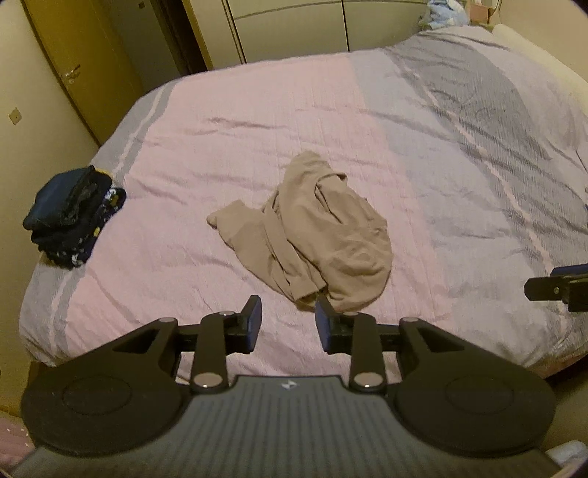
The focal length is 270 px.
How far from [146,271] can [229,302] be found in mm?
246

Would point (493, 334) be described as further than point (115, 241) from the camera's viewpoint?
No

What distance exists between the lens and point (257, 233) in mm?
572

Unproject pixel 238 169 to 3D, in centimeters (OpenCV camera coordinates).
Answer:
(-14.3, -19.9, 72.7)

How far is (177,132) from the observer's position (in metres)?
0.92

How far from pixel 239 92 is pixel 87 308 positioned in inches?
37.52

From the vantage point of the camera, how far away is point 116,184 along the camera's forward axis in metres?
0.82

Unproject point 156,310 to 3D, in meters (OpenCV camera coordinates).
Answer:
(-0.266, 0.135, 0.489)

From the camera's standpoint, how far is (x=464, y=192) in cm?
54.8

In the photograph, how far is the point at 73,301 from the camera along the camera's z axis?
541 mm

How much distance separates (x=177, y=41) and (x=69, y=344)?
2928 mm

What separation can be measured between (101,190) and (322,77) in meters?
0.91

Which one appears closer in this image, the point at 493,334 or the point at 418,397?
the point at 418,397

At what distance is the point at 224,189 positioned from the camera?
69.3cm

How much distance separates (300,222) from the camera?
56.0 cm

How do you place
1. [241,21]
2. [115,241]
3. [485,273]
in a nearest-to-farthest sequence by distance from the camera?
[485,273], [115,241], [241,21]

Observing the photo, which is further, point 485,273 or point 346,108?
point 346,108

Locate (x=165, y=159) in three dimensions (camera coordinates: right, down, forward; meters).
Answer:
(-0.424, -0.279, 0.835)

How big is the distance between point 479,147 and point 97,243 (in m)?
1.13

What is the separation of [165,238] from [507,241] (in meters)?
0.78

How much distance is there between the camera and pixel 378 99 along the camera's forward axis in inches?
31.88

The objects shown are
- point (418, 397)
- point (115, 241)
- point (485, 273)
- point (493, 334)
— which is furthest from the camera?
point (115, 241)

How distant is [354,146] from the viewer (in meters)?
0.70
